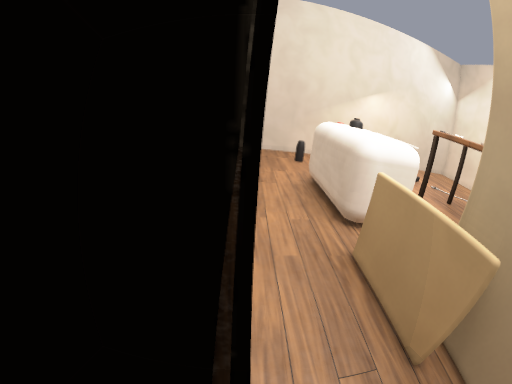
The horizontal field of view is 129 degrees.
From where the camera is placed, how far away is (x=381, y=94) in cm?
298.9

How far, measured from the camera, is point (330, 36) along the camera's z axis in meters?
2.646

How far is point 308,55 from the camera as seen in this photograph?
2.768 meters

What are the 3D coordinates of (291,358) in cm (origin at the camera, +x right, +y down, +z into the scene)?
(10.9, 51.0, 56.1)

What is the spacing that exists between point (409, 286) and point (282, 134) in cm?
285.2

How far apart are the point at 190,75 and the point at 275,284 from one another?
0.861m

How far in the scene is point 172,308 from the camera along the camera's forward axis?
0.519 ft

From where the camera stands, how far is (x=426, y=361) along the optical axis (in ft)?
1.563

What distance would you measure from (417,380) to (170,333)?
82.2 cm

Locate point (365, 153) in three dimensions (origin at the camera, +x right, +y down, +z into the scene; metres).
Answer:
(0.627, -0.221, 1.187)

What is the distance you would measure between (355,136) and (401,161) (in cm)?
33.4

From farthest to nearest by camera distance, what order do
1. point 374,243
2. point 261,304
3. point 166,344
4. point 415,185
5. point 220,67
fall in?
point 415,185
point 374,243
point 261,304
point 220,67
point 166,344

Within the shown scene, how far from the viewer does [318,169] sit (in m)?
1.855

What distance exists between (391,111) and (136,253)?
3.994 metres

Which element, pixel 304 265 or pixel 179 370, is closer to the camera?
pixel 179 370

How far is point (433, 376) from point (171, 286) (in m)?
0.900

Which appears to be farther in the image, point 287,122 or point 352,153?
point 287,122

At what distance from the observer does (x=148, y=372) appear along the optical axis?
9.3cm

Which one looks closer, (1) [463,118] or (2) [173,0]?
(2) [173,0]

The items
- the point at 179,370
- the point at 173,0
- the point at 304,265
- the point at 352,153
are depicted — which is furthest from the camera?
the point at 352,153

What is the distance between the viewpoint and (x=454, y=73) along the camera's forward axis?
9.045 ft

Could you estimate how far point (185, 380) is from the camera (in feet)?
0.590

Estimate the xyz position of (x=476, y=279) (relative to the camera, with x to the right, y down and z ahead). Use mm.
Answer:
(562, 223, 352)
